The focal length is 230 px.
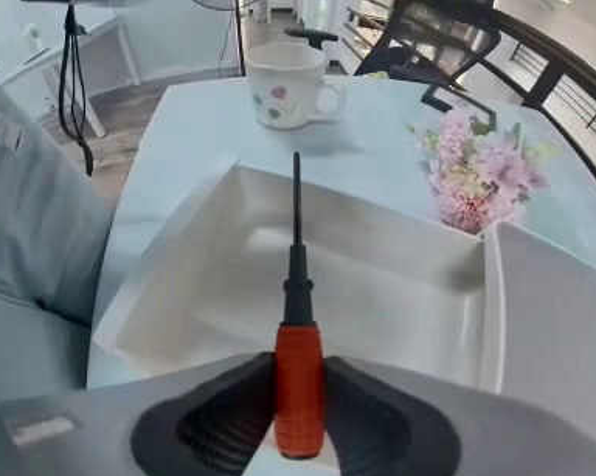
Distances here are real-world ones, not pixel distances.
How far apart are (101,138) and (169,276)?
1.845m

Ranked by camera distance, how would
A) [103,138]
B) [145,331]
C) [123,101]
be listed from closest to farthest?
[145,331] → [103,138] → [123,101]

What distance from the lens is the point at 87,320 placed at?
7.21 inches

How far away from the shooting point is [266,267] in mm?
207

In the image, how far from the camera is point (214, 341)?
0.174 m

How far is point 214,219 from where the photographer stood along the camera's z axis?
19.1 centimetres

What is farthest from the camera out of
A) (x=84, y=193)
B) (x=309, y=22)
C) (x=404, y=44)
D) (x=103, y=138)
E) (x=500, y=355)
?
(x=309, y=22)

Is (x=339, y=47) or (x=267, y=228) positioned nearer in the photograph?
(x=267, y=228)

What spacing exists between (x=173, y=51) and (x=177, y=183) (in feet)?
7.150

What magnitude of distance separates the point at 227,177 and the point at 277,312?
12.0 cm

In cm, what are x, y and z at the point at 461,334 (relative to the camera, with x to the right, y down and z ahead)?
(14.9, 8.8, 17.9)

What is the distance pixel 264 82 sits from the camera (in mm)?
241

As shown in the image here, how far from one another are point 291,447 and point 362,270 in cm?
15.1

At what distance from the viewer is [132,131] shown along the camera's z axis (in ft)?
4.316

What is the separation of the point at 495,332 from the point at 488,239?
6.7 cm

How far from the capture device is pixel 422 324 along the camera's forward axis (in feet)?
0.608

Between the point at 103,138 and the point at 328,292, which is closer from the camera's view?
the point at 328,292

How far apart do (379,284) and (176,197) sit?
0.760 ft

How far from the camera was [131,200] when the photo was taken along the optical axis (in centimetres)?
23.7

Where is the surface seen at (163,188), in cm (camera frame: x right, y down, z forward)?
(-15.7, -5.8, 24.8)

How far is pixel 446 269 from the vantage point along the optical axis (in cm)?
18.6

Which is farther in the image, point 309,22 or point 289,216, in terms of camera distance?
point 309,22

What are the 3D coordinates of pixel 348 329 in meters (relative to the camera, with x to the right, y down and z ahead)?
(0.042, 0.076, 0.183)
